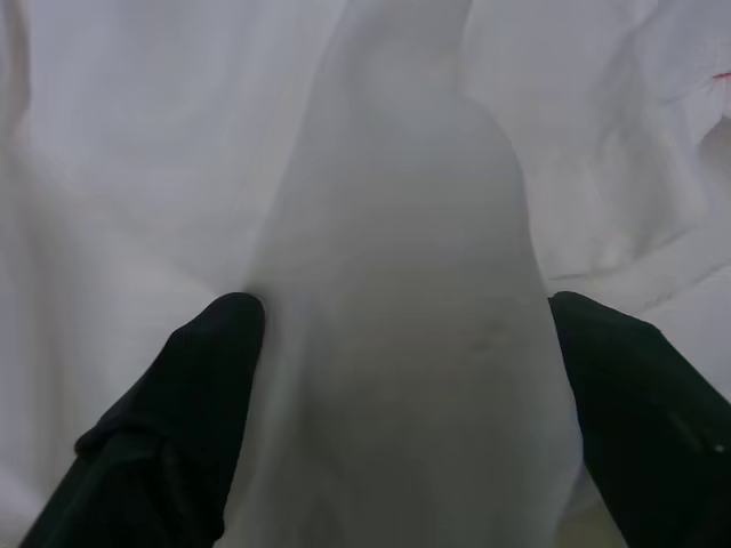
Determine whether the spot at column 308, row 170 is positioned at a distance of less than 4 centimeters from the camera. No.
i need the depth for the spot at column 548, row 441 Approx. 7.4 centimeters.
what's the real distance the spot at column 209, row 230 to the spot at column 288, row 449 Approx. 5.2 centimeters.
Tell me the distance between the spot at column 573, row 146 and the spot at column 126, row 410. Approx. 9.2 centimeters.
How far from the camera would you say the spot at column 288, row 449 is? Approx. 9.1 centimeters.
